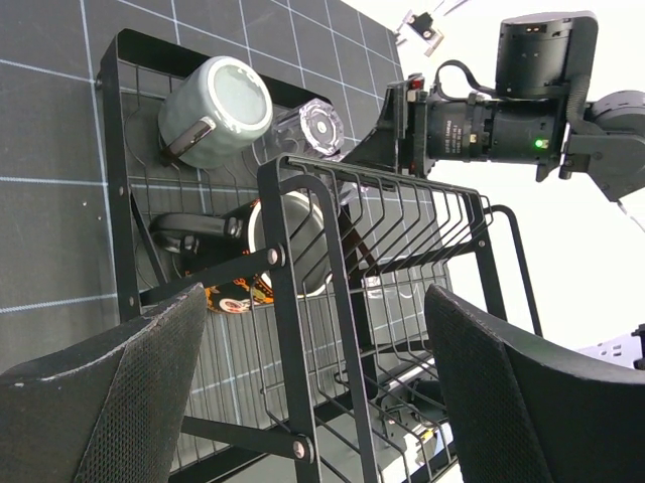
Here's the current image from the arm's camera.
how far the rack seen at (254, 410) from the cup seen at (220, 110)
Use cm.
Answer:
32.0 cm
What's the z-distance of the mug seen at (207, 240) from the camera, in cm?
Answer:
35.3 cm
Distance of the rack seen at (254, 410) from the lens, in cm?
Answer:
44.3 cm
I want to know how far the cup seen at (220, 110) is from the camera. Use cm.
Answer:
35.5 cm
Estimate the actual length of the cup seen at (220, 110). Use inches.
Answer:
4.6 in
